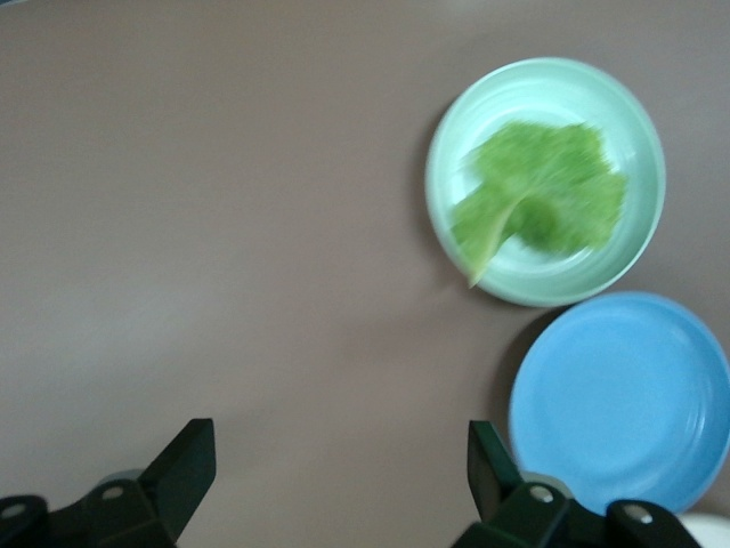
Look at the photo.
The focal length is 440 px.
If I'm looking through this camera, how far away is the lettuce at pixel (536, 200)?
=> 35.8 cm
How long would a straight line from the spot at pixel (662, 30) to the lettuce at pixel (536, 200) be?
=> 20.0 cm
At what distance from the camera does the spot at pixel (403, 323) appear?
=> 37.1 cm
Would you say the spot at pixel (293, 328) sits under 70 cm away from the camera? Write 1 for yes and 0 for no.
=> 1
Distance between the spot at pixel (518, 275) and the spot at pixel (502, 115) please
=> 13.3 cm
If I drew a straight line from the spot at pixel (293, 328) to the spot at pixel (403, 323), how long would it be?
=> 9.1 cm
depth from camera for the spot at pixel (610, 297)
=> 36.5 cm
